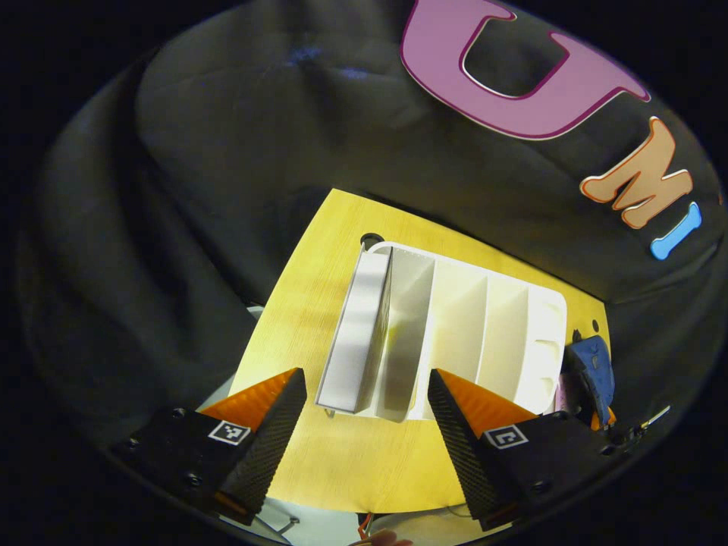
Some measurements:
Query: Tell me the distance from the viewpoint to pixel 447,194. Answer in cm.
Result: About 44.5 centimetres from the camera.
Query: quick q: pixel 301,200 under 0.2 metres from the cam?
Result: No.
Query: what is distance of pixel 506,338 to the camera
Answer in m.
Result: 0.320 metres.
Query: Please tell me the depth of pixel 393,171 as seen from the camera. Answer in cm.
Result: 41.7 centimetres or so.
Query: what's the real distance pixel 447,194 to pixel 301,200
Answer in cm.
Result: It's about 31.4 centimetres.
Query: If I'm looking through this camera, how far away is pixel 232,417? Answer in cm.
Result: Around 7.6 centimetres.
